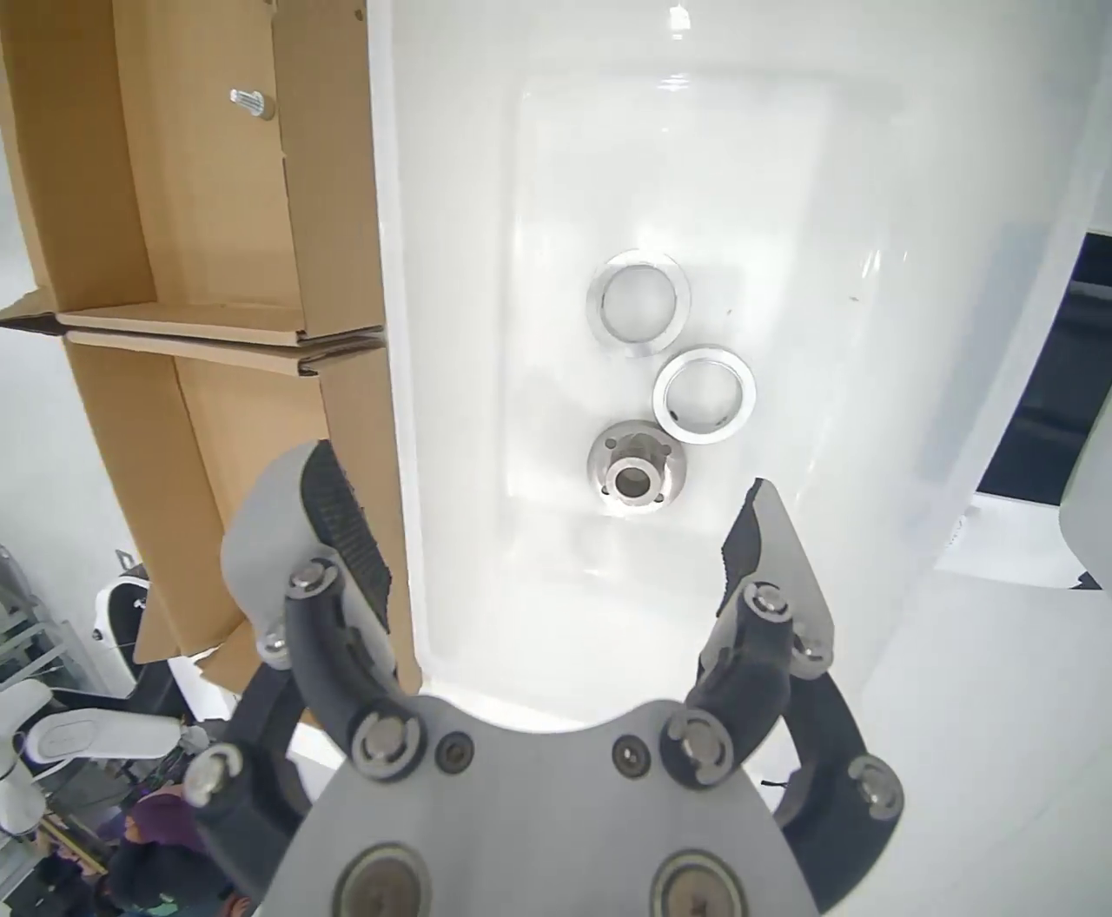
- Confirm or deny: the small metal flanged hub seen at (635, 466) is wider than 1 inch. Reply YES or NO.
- YES
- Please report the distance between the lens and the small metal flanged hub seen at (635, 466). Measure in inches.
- Its depth is about 8.7 inches.
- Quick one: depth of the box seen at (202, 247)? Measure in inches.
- 10.5 inches, roughly.
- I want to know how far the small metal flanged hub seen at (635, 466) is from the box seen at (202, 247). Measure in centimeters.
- Roughly 32.1 centimeters.
